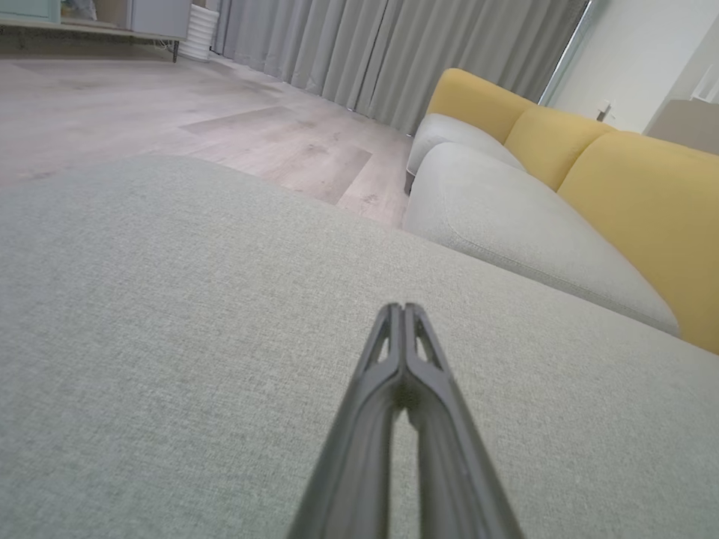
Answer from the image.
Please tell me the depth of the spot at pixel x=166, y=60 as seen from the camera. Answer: 99.1 inches
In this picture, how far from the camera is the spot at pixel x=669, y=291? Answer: 29.6 inches
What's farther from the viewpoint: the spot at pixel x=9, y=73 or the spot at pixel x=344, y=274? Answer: the spot at pixel x=9, y=73
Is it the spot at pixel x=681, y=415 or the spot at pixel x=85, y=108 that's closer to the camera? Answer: the spot at pixel x=681, y=415
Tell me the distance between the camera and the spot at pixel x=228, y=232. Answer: 12.0 inches
